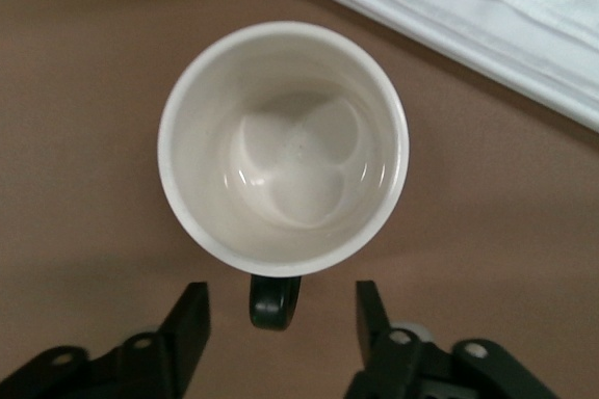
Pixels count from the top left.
- the black handle at pixel (276, 306) distance from fingertips: 2 inches
